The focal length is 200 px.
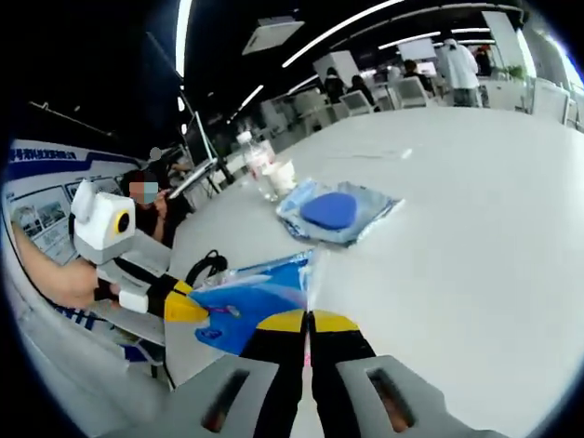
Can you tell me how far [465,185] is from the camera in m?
0.204

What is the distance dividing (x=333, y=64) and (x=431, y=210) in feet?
17.212

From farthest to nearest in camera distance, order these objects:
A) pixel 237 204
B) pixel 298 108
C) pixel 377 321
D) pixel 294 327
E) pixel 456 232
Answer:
pixel 298 108 > pixel 237 204 > pixel 456 232 > pixel 377 321 > pixel 294 327

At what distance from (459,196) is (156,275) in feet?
1.292

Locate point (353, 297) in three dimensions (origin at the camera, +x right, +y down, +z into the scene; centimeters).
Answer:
(6.0, 7.7, 17.6)

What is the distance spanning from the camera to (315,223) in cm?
30.1

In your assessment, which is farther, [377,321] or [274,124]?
[274,124]

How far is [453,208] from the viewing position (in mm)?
190

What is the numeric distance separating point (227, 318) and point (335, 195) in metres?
0.251

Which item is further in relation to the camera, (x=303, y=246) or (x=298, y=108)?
(x=298, y=108)

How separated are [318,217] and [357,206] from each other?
6.2cm

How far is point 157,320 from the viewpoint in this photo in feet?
0.968

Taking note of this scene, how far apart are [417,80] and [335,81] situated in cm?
170.6

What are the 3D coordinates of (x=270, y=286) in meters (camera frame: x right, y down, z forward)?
(-0.018, 0.054, 0.150)

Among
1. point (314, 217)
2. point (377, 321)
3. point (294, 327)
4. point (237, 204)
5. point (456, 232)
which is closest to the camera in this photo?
point (294, 327)

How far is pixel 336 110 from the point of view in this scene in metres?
3.155

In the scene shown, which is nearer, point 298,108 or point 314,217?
point 314,217

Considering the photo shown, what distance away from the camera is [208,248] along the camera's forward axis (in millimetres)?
438

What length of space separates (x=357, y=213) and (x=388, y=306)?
5.88 inches

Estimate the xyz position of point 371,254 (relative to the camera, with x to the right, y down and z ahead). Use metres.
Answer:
(0.090, 0.040, 0.208)

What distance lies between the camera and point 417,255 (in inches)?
6.82

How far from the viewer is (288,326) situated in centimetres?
8.4

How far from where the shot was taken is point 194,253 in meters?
0.457
